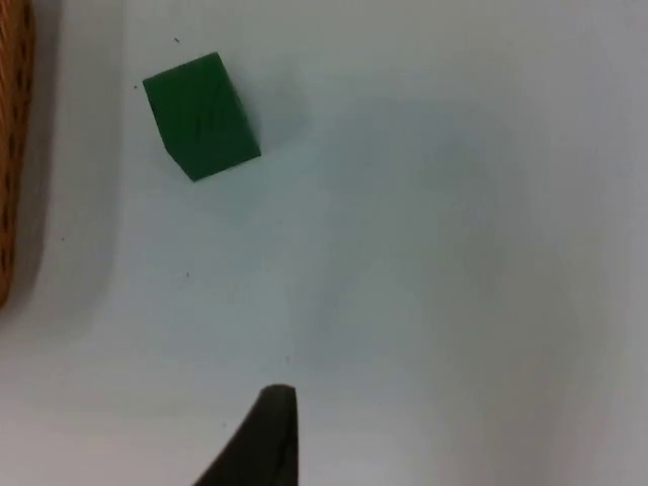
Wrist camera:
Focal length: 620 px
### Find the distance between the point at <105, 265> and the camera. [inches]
15.8 inches.

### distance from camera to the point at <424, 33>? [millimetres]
416 millimetres.

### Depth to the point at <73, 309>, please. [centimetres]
39.5 centimetres.

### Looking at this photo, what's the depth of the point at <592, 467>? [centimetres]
33.8 centimetres.

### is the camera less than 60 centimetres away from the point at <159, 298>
Yes.

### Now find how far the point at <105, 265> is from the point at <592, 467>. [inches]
12.3 inches.

